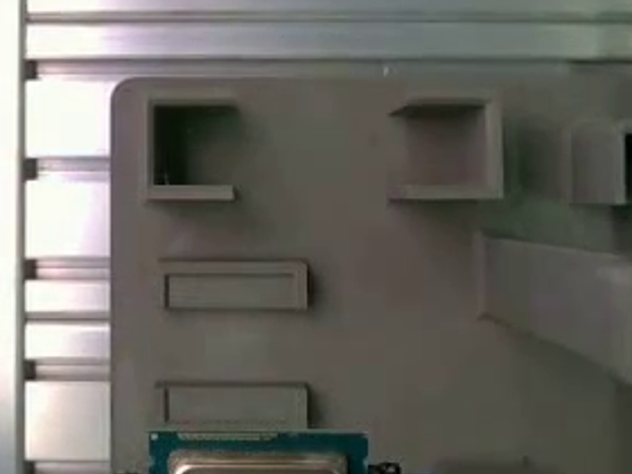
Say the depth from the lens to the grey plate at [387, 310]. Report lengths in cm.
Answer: Along the camera's viewing axis, the grey plate at [387, 310] is 36 cm out.
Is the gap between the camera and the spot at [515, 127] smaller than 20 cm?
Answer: No.
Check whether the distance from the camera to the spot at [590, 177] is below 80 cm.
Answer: Yes.
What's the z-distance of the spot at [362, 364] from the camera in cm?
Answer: The distance between the camera and the spot at [362, 364] comes out to 36 cm.
